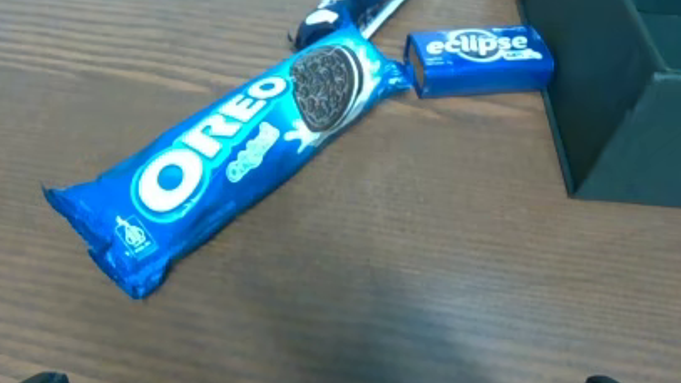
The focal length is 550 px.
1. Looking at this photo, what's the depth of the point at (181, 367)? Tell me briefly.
About 0.207 m.
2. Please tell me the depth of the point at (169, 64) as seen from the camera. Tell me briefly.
Approximately 0.321 m.
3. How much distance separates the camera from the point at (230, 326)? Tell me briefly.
Looks like 0.219 m.
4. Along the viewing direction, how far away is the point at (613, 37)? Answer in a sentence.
That's 0.253 m.
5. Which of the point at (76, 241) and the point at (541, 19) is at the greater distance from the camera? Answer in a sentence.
The point at (541, 19) sits farther back.
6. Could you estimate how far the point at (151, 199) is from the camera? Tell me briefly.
Approximately 0.211 m.
